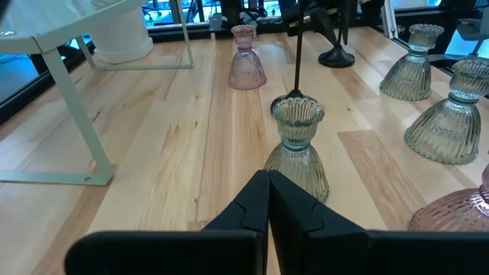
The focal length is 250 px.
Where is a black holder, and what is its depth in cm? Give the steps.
Position in the image: (335, 58)
Edges: (318, 56), (354, 56)
Size in the image = 354 - 318 = 36 px
Real size ~ 6.7 cm
Depth = focal length * real size / size in the image = 250 * 6.7 / 36 = 46.5 cm
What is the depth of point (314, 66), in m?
0.48
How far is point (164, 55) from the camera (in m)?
0.59
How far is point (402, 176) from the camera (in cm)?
25.4
